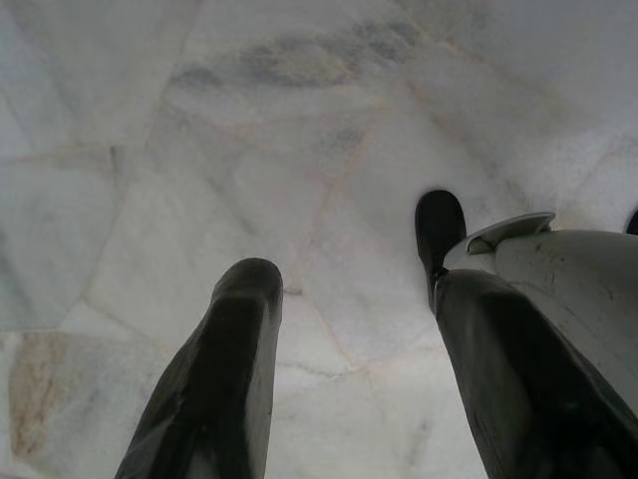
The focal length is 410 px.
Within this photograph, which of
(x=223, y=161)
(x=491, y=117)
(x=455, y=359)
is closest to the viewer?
(x=455, y=359)

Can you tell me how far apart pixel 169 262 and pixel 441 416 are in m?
0.515

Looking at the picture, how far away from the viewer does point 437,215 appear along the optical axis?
1.973 ft

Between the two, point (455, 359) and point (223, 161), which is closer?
point (455, 359)

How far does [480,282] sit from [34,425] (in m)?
0.980

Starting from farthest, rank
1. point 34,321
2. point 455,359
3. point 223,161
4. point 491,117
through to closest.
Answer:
point 34,321, point 223,161, point 491,117, point 455,359

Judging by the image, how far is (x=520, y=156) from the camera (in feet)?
1.946

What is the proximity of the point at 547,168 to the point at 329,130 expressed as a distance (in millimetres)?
327

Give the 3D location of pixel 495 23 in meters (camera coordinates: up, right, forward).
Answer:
(0.306, 0.247, 0.577)

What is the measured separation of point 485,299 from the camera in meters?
0.078

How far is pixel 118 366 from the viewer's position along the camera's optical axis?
0.734m

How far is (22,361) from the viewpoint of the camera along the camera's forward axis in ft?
2.517

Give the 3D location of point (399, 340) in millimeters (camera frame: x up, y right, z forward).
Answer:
(-163, 121, 645)

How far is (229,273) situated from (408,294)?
22.41 inches

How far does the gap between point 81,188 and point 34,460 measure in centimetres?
55.0

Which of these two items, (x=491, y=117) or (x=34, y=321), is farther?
(x=34, y=321)

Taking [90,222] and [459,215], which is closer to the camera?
[459,215]

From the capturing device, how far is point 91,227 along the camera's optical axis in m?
0.712

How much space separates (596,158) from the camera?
0.580 meters

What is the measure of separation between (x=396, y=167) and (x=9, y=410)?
2.835 ft

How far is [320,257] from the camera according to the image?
0.651 metres

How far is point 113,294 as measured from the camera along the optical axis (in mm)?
719

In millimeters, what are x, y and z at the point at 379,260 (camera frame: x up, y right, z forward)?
(-36, 88, 637)
